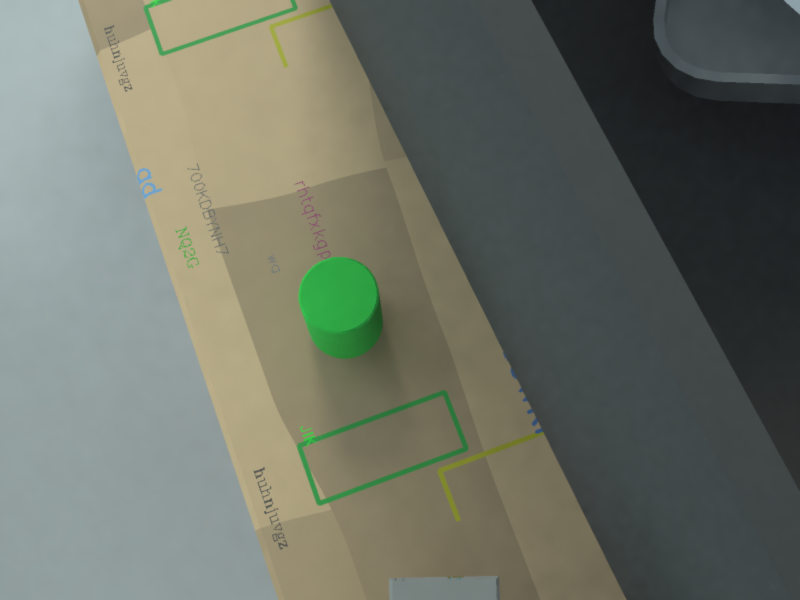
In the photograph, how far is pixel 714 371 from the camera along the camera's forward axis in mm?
242

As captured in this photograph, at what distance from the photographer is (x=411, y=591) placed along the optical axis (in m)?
0.308

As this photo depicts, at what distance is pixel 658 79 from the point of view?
44.1cm

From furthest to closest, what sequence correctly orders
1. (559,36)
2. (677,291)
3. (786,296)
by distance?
(559,36), (786,296), (677,291)

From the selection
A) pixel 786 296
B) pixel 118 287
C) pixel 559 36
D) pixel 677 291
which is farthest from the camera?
pixel 118 287

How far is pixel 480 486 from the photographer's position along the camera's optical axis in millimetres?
407

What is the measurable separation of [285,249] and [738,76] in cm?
15.3

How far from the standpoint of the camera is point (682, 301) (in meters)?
0.246

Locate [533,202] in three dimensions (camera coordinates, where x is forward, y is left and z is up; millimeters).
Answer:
(289, -30, 22)

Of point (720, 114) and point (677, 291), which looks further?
point (720, 114)

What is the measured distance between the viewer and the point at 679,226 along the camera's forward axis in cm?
42.6

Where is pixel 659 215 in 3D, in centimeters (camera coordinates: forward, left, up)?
(42.7, -8.5, 2.8)

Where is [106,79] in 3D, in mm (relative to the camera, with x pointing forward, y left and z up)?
(451, 102, 76)

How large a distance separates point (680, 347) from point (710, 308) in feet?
0.594

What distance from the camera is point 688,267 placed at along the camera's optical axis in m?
0.422

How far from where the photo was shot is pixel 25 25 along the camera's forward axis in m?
1.269

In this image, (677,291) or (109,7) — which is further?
(109,7)

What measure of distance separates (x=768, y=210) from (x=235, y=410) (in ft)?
0.608

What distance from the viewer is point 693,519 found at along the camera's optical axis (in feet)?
0.895

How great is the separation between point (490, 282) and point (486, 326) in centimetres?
3.7

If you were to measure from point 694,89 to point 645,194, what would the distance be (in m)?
0.047

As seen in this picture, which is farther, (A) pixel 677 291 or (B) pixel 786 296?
(B) pixel 786 296

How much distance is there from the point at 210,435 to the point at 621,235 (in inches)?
36.79
